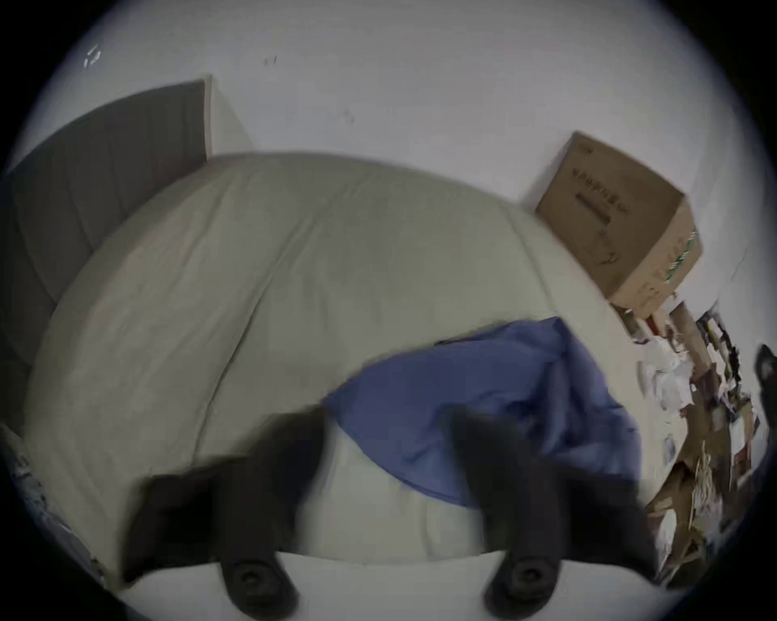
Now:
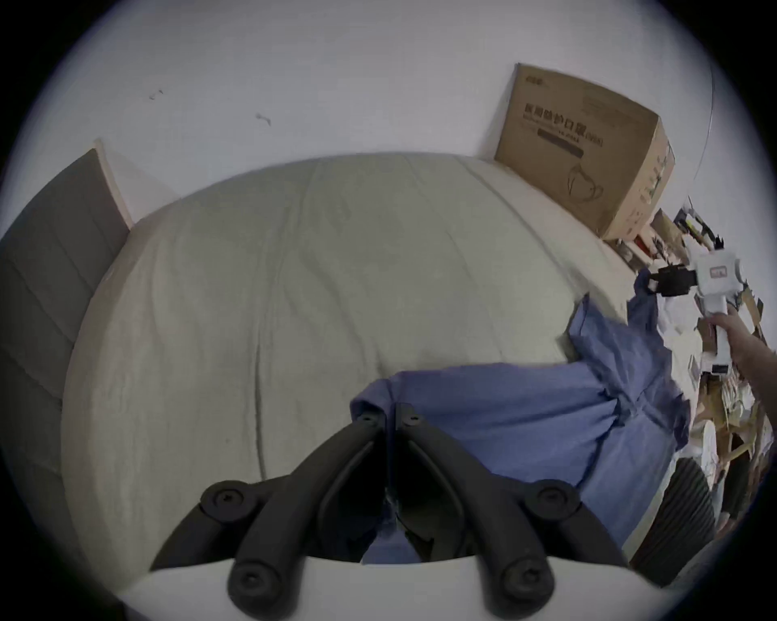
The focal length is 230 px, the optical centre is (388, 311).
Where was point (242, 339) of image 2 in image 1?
[279, 252]
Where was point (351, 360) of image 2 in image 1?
[354, 289]
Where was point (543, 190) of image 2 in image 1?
[568, 248]
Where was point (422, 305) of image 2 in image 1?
[422, 278]
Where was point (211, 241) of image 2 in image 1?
[276, 190]
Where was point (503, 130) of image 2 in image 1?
[548, 187]
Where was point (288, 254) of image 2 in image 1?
[334, 216]
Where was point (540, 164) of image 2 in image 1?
[571, 224]
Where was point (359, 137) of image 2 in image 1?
[421, 156]
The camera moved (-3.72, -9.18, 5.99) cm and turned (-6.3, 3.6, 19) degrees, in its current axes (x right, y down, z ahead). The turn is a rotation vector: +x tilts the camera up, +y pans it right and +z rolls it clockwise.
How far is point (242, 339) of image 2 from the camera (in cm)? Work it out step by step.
In image 1: (279, 252)
Lens distortion: too large to triangulate
Estimated depth ≈ 23.4 cm
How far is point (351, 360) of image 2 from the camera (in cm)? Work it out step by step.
In image 1: (354, 289)
Lens distortion: small
Corrected for the turn = (354, 289) rotated by (6.3, -3.6, -19) degrees = (329, 278)
Shift in y = 278 − 360 = -82 px
Pixels from centre = 278 − 311 = -33 px
Depth = (focal length × move down − pixels from centre × move ahead) / shift = (230 × (-9.18) − (-33) × 5.99) / (-82) = (-2111.4 − (-197.67)) / (-82) = -1913.73 / (-82) = 23.3 cm
